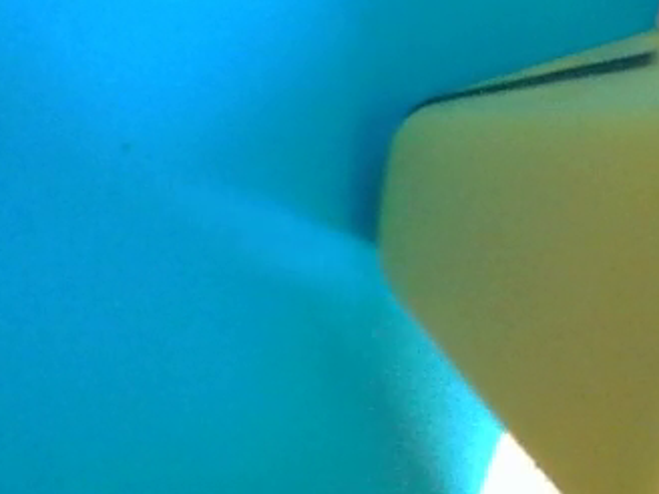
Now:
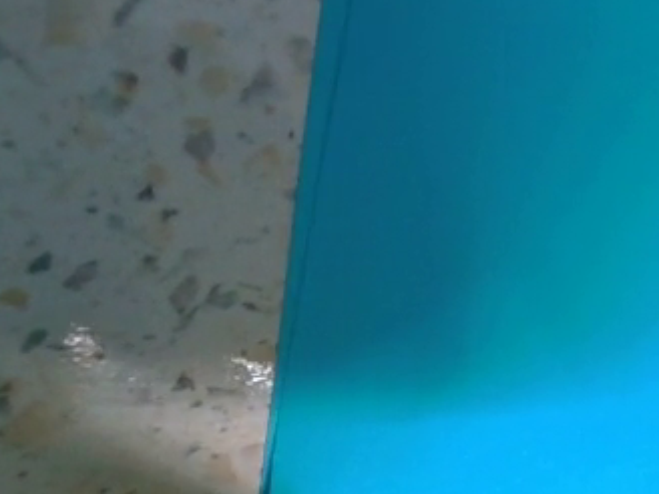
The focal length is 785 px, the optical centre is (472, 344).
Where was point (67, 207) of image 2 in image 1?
out of view
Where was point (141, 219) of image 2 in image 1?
out of view
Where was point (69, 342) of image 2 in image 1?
out of view
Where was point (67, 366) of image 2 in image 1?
out of view
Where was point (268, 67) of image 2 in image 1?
out of view
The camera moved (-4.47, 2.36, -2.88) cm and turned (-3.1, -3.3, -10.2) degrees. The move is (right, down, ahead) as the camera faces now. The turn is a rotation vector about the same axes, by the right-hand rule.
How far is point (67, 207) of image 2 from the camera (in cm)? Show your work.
Match in image 1: out of view, so can't triangulate
Depth ≈ 6.3 cm
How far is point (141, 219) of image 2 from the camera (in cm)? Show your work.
Match in image 1: out of view, so can't triangulate
Depth ≈ 6.7 cm
